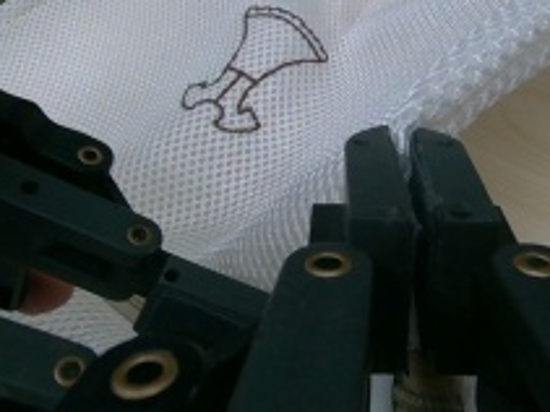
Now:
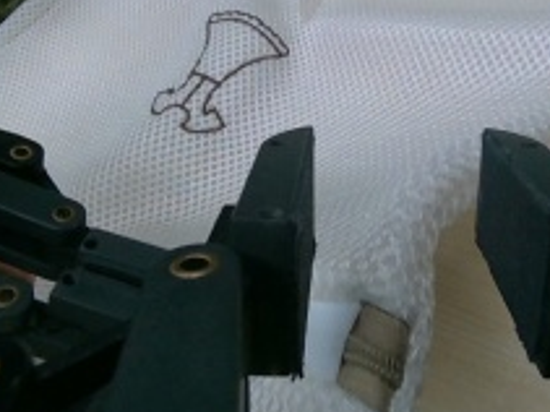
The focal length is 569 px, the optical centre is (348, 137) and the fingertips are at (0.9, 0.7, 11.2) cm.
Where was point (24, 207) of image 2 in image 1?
[95, 226]
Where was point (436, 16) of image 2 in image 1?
[482, 36]
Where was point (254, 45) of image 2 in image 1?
[295, 46]
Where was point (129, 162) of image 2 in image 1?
[156, 159]
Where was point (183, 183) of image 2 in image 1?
[214, 185]
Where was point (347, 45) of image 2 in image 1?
[389, 55]
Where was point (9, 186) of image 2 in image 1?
[76, 200]
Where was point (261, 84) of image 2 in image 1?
[300, 87]
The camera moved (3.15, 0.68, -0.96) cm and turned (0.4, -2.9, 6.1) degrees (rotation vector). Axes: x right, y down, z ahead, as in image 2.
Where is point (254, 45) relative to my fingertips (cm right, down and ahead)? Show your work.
In image 1: (295, 46)
Lens distortion: small
With the camera's turn undone = (295, 46) rotated by (-0.4, 2.9, -6.1) degrees = (315, 55)
Parallax in x = 315 - 254 = 61 px
Pixels from centre = 315 - 348 = -33 px
Depth = (focal length · move right - pixels from centre · move ahead) / parallax = (569 · 3.15 - (-33) · (-0.96)) / 61 = (1792.35 - 31.68) / 61 = 1760.67 / 61 = 28.9 cm
Right of the camera = (x - centre x) · depth / focal length = (254 - 348) · 28.9 / 569 = -4.8 cm
Down from the camera = (y - centre y) · depth / focal length = (45 - 137) · 28.9 / 569 = -4.7 cm
From the fingertips = (right, down, depth) - fingertips = (-4.8, -4.7, 28.9) - (0.9, 0.7, 11.2) = (-5.7, -5.4, 17.7) cm
Between the fingers? no
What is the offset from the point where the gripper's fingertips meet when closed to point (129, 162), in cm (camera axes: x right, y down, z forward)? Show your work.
In image 1: (156, 159)
Lens distortion: small
With the camera's turn undone = (156, 159) rotated by (-0.4, 2.9, -6.1) degrees = (191, 181)
Parallax in x = 191 - 129 = 62 px
Pixels from centre = 191 - 348 = -157 px
Depth = (focal length · move right - pixels from centre · move ahead) / parallax = (569 · 3.15 - (-157) · (-0.96)) / 62 = (1792.35 - 150.72) / 62 = 1641.63 / 62 = 26.5 cm
Right of the camera = (x - centre x) · depth / focal length = (129 - 348) · 26.5 / 569 = -10.2 cm
Down from the camera = (y - centre y) · depth / focal length = (162 - 137) · 26.5 / 569 = 1.2 cm
From the fingertips = (right, down, depth) - fingertips = (-10.2, 1.2, 26.5) - (0.9, 0.7, 11.2) = (-11.1, 0.5, 15.3) cm
Between the fingers? no
